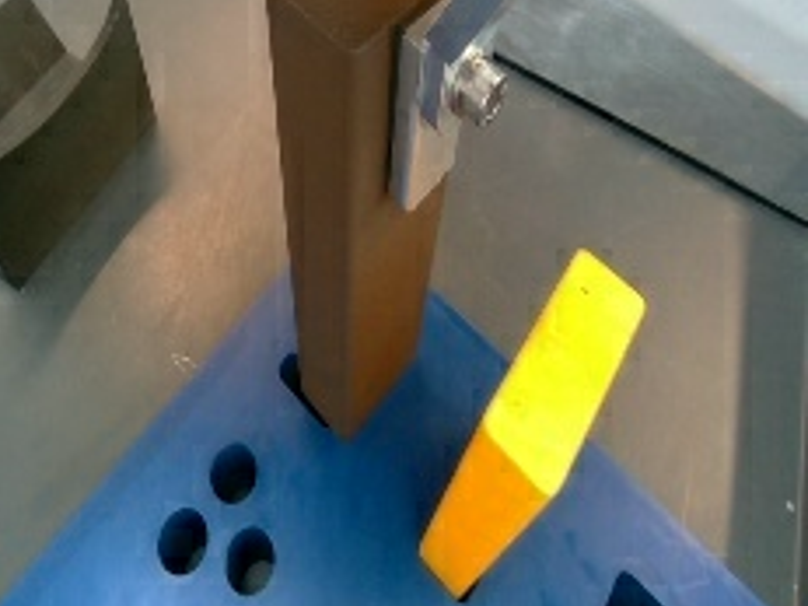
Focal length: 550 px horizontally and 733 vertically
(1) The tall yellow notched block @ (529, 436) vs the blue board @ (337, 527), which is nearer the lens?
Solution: the tall yellow notched block
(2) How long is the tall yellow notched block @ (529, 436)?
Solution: ~10.7 cm
